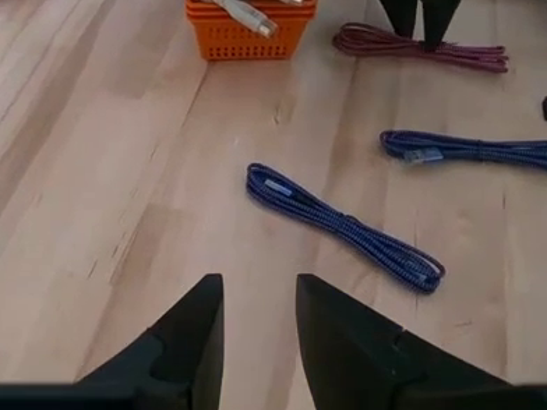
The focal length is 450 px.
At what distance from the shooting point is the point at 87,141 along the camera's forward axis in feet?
1.254

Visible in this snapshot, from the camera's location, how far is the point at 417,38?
47.9 centimetres

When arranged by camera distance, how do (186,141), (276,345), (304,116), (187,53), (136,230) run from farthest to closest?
1. (187,53)
2. (304,116)
3. (186,141)
4. (136,230)
5. (276,345)

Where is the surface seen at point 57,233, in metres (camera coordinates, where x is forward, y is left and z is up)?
(0.334, 0.168, -0.022)

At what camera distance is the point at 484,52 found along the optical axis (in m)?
0.472

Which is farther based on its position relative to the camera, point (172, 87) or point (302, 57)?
point (302, 57)

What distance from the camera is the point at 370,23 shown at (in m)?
0.497

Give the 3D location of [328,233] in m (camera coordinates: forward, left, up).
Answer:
(0.359, -0.042, -0.023)

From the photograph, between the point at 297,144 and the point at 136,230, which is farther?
the point at 297,144

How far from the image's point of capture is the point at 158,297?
0.317 meters

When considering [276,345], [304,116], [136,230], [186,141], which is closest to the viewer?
[276,345]

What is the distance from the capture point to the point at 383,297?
337 millimetres

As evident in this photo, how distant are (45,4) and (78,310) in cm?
35.6

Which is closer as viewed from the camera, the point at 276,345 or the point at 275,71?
the point at 276,345

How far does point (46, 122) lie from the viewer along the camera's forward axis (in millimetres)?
389

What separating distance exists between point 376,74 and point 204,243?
0.245 m

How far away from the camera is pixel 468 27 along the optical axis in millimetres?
508

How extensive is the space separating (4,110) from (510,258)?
0.446 meters

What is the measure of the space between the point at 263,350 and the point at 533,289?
20.7cm

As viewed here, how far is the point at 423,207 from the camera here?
0.382m

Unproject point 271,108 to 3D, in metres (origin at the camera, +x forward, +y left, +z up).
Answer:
(0.422, 0.003, 0.089)

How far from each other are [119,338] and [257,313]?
3.86 inches

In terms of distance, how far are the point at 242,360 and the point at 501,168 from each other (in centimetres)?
27.7
